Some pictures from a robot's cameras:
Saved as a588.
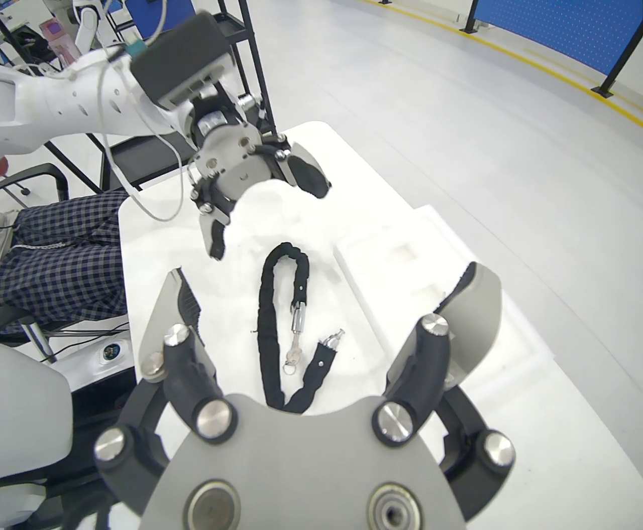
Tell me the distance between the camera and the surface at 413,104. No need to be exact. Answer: It's about 65 inches away.
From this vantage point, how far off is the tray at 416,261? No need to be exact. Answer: 16 inches.
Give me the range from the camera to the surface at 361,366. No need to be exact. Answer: 14 inches, roughly.
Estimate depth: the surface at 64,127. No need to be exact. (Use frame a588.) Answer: Around 11 inches.
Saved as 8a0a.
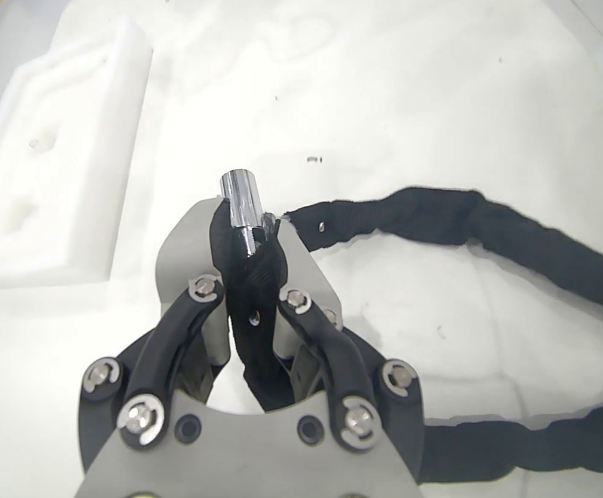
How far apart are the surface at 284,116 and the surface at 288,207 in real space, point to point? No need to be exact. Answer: They're about 3 inches apart.
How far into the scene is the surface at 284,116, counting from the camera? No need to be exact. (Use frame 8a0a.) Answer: 10 inches from the camera.
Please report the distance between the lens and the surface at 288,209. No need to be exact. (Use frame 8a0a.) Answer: Maybe 9 inches.
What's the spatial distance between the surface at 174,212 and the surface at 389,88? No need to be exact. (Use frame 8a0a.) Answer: About 8 inches.
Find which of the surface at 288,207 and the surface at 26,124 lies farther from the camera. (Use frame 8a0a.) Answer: The surface at 26,124 is further away.
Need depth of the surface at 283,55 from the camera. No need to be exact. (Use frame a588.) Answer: It's roughly 89 inches from the lens.
